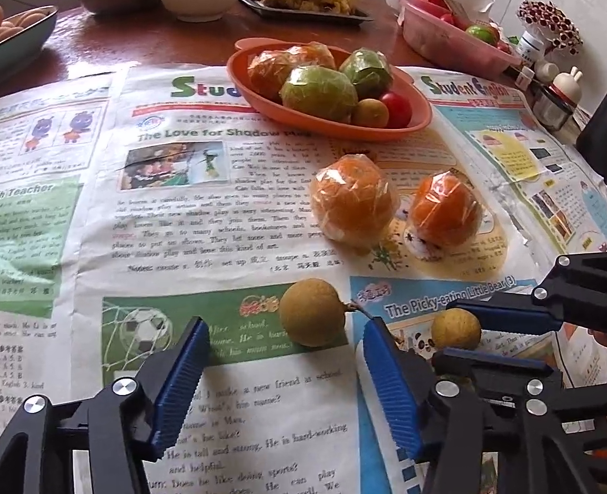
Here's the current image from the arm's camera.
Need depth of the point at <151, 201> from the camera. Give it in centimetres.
That's 15.2 centimetres.
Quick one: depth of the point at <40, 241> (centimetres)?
I'd say 12.5 centimetres.
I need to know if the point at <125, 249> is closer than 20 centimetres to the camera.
Yes
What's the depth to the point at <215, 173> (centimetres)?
I'd estimate 17.2 centimetres.
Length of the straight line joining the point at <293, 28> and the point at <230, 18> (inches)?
Roughly 3.4 inches.
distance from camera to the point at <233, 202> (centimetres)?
It's about 16.3 centimetres away.
